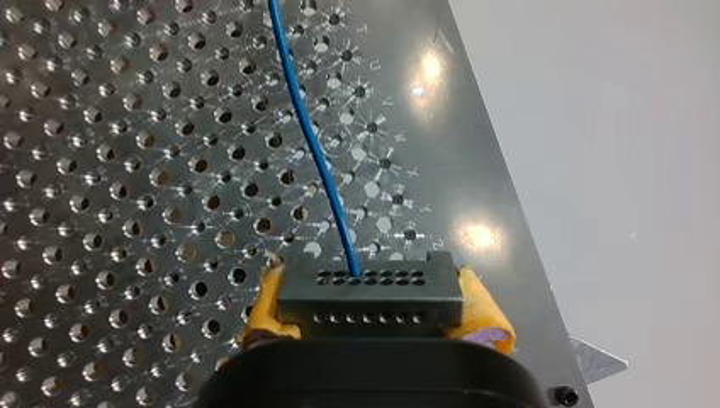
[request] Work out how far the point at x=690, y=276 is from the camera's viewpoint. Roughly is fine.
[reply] about 295 mm
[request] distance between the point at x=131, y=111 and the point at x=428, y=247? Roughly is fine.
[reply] about 166 mm
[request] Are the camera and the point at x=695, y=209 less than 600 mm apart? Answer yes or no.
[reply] yes
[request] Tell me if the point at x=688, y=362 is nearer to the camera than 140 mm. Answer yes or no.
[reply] no
